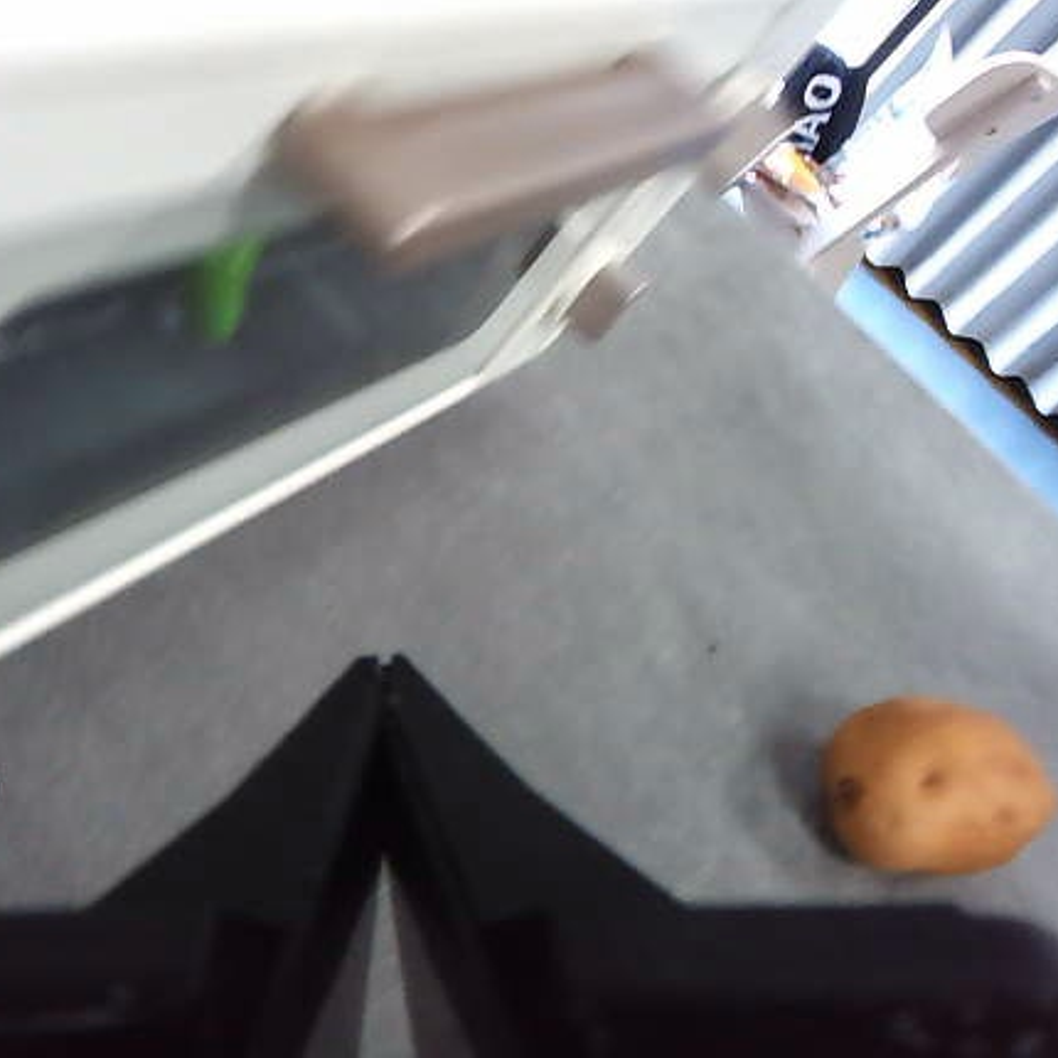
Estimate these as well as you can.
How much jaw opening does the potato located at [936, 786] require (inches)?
The breadth of the potato located at [936, 786] is about 2.4 inches.
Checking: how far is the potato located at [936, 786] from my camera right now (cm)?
In camera coordinates, the potato located at [936, 786] has a depth of 38.9 centimetres.
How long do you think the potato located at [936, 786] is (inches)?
The true length of the potato located at [936, 786], not its pixel size, is 3.4 inches.
